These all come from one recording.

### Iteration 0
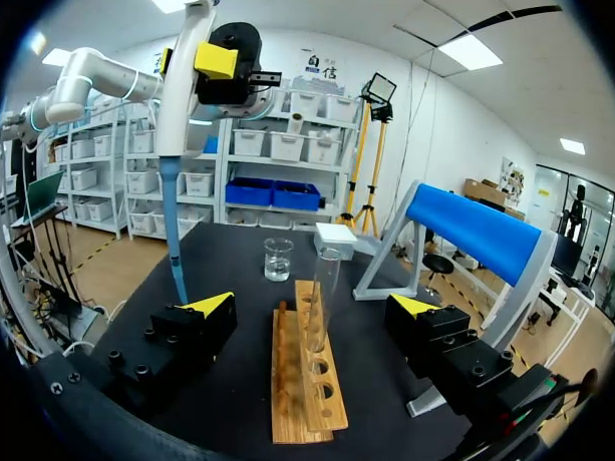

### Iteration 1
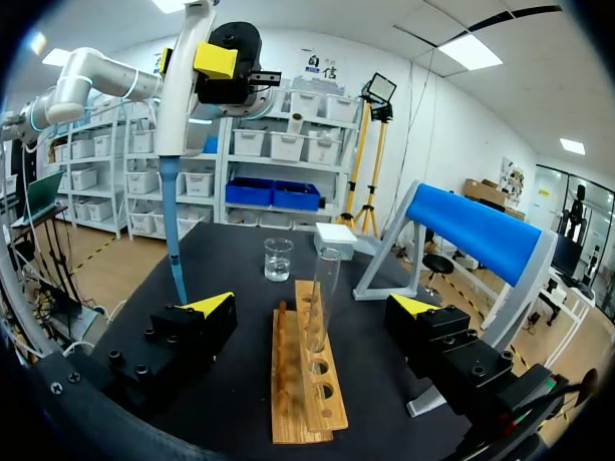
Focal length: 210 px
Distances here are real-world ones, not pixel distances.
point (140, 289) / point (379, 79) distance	191 centimetres
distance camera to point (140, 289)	33 centimetres
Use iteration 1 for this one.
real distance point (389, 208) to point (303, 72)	199 centimetres
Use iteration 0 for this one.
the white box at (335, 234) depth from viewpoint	62 centimetres
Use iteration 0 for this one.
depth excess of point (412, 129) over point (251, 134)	61 centimetres
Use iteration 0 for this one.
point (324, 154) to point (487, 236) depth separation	158 centimetres
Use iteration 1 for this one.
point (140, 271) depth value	142 centimetres
